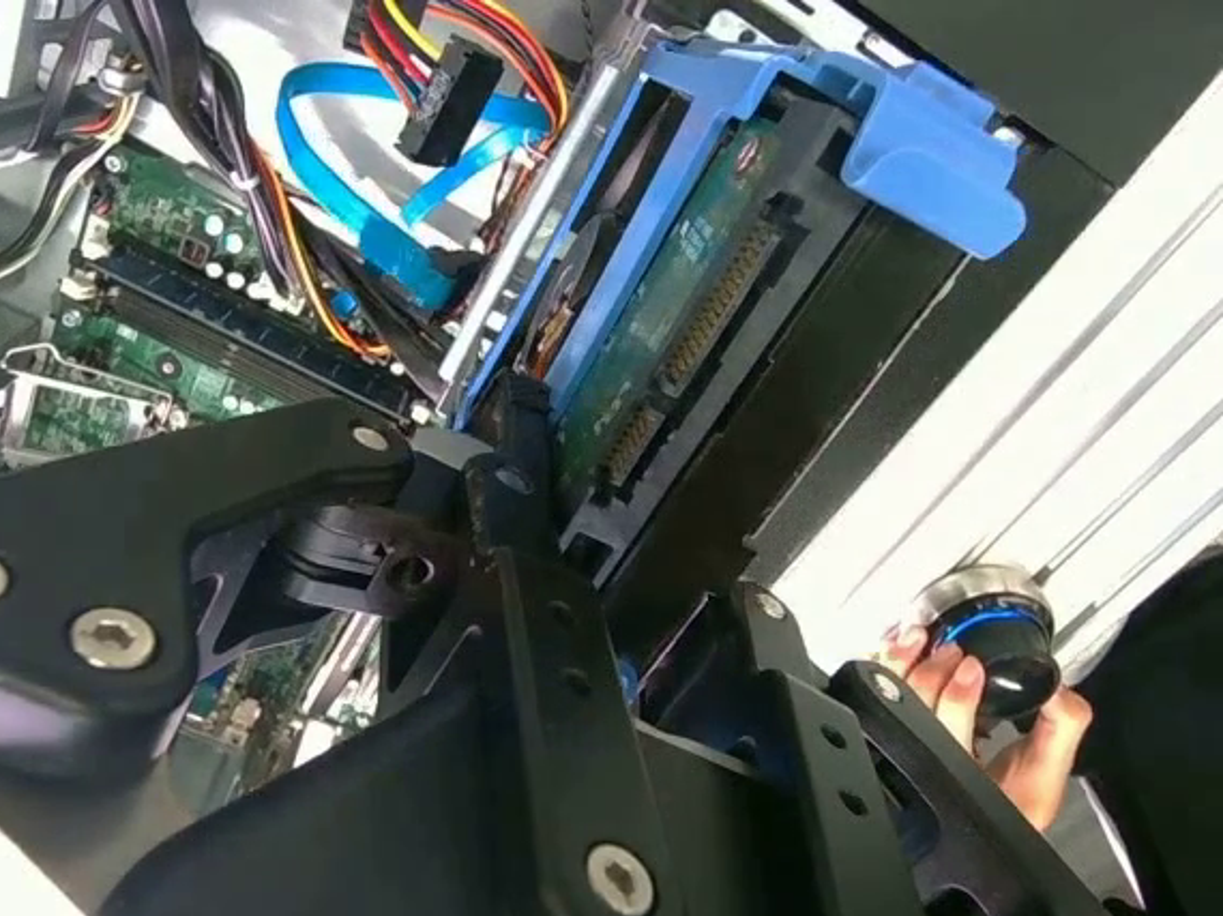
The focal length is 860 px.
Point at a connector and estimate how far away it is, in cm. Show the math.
Pixel: (466, 74)
Edges: (422, 163), (480, 48)
Size in the image = √((480 - 422)² + (163 - 48)²) = 129 px
True size ≈ 2.4 cm
Distance from the camera = focal length × true size / size in the image = 860 × 2.4 / 129 = 16.0 cm
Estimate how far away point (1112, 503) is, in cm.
41.9
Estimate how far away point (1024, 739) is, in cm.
45.2
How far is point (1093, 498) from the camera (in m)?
0.417
